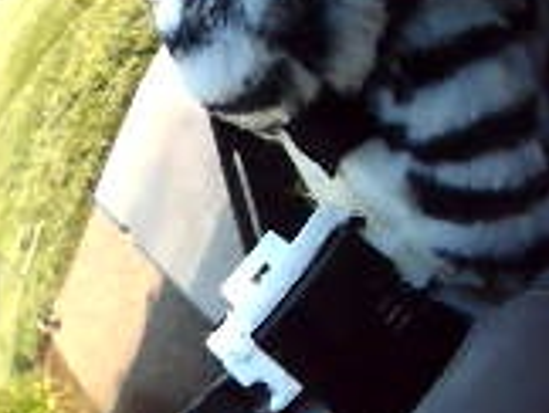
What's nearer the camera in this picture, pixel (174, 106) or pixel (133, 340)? pixel (174, 106)
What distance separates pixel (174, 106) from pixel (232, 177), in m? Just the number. 0.272
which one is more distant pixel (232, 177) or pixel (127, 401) pixel (127, 401)
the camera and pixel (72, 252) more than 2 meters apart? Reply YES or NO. NO.
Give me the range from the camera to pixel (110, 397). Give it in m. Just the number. 1.169
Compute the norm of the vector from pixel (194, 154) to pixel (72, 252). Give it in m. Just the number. 1.445
